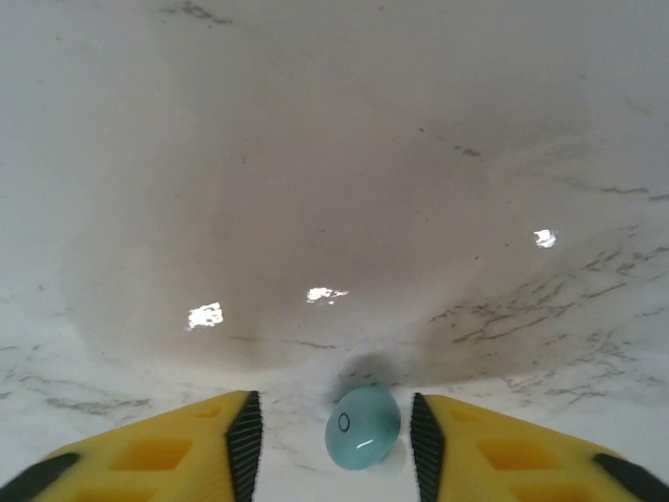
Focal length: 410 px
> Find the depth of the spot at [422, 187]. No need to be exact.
Roughly 0.08 m
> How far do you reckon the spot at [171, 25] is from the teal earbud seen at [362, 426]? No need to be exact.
Roughly 0.09 m
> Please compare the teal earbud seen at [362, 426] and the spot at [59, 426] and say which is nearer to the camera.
The teal earbud seen at [362, 426]
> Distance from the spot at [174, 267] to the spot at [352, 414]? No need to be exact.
Roughly 0.05 m
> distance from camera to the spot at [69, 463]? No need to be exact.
Roughly 0.06 m
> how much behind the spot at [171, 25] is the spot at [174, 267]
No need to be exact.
Roughly 0.02 m
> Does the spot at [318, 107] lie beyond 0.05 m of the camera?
Yes
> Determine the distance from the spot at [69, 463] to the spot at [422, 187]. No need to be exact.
Roughly 0.07 m
